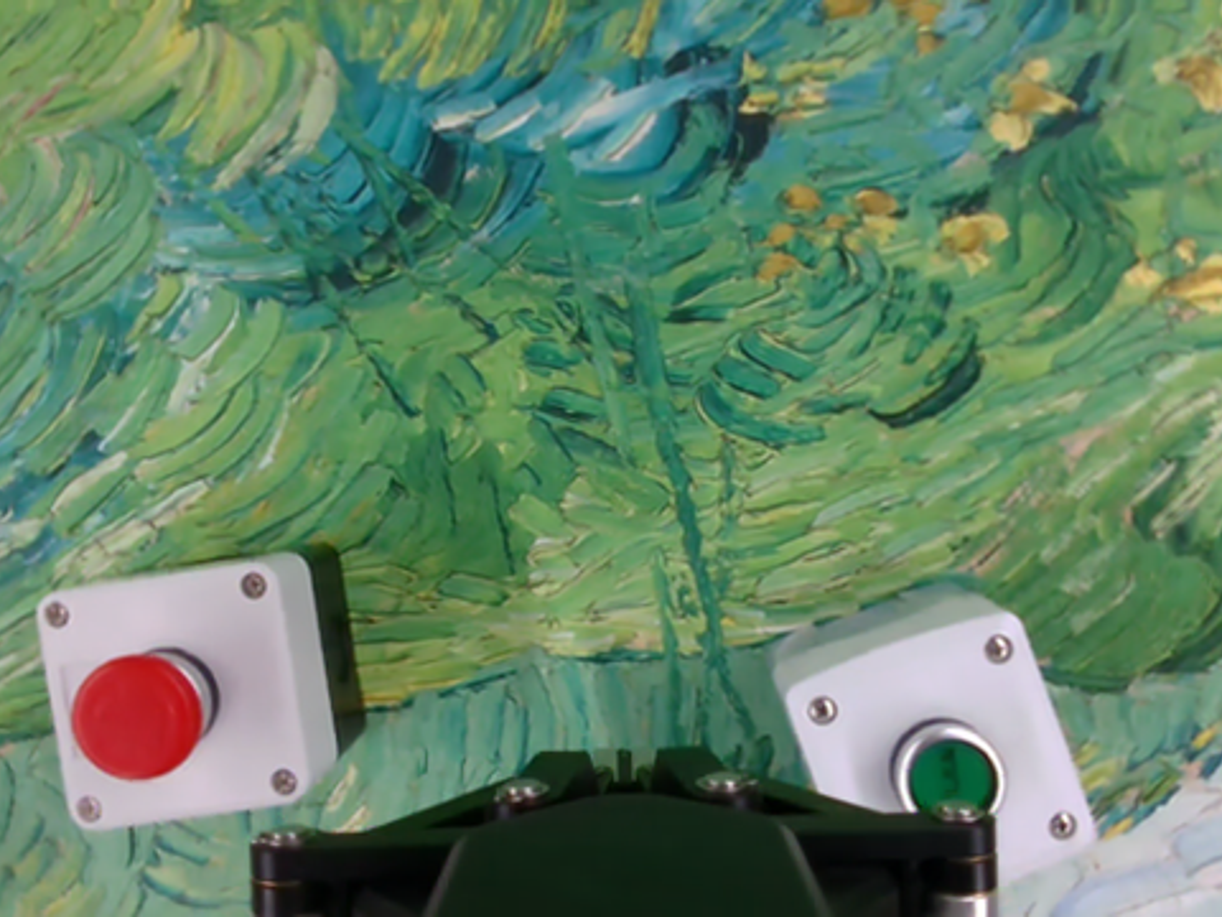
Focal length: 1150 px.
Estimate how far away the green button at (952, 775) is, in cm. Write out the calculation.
Physical size ≈ 2.5 cm
Edges: (910, 775), (999, 775)
Size in pixels = 999 − 910 = 89 px
Depth = focal length × physical size ÷ size in pixels = 1150 × 2.5 ÷ 89 = 32.3 cm
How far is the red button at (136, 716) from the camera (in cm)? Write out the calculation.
Physical size ≈ 3.7 cm
Edges: (72, 724), (209, 709)
Size in pixels = √((209 − 72)² + (724 − 709)²) = 138 px
Depth = focal length × physical size ÷ size in pixels = 1150 × 3.7 ÷ 138 = 30.8 cm
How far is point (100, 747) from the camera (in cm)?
32.1
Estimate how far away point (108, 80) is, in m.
0.409
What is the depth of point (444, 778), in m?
0.409
